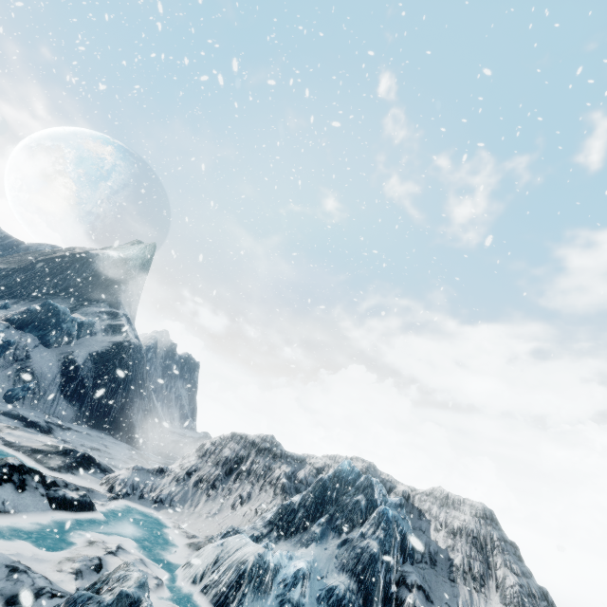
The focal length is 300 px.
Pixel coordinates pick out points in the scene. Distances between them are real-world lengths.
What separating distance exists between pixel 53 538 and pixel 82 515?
195 cm

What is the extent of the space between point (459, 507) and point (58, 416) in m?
32.3

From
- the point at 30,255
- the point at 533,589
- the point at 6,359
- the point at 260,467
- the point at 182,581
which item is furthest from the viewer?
the point at 30,255

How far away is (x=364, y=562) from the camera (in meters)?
11.4

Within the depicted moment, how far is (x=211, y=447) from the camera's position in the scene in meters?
19.1

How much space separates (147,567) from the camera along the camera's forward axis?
28.9 ft

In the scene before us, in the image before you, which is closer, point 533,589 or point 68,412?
point 533,589

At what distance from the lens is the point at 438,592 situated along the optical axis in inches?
461

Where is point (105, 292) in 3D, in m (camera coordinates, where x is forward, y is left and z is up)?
(49.62, 32.33, 1.78)

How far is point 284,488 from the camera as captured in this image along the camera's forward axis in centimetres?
1697

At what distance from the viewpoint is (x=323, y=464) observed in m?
20.0

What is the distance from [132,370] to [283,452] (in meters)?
26.5

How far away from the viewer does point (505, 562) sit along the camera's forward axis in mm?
12875

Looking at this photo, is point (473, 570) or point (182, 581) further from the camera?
point (473, 570)

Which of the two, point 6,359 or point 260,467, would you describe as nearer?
point 260,467

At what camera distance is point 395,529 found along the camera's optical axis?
13289 millimetres

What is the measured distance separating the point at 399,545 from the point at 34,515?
1328 centimetres

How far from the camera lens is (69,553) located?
8.02m

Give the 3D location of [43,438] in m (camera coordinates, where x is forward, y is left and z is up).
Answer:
(17.72, 15.20, -7.89)

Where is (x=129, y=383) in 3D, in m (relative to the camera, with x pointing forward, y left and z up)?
(36.00, 20.64, -9.51)

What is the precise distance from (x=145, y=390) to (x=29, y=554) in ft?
115

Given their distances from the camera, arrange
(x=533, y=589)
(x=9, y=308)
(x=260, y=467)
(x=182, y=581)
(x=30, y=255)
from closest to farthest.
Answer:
(x=182, y=581) → (x=533, y=589) → (x=260, y=467) → (x=9, y=308) → (x=30, y=255)

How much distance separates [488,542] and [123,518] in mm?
15865
